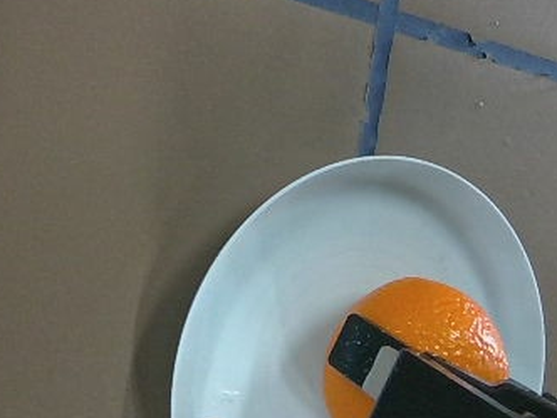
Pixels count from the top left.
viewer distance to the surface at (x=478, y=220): 36.9 cm
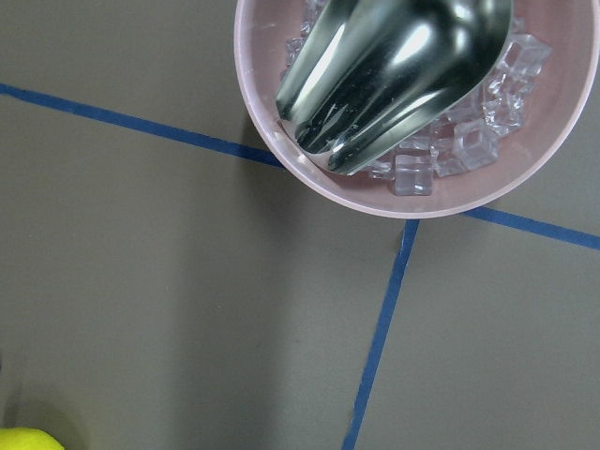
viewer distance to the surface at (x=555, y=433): 34.8 cm
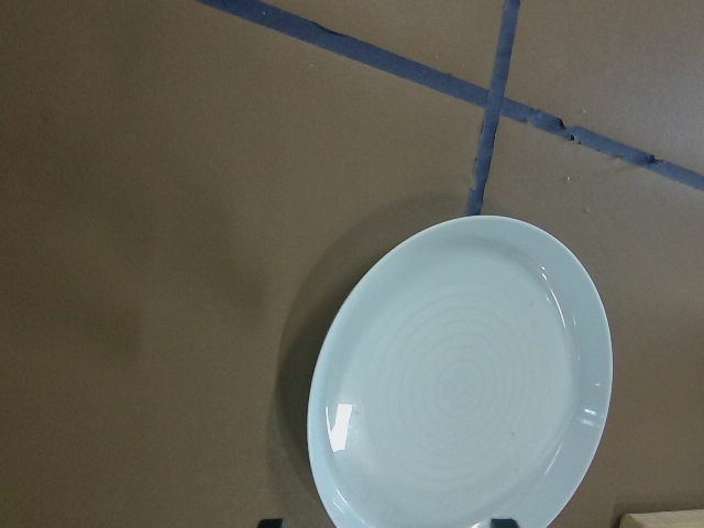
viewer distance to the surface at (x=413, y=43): 25.5 cm
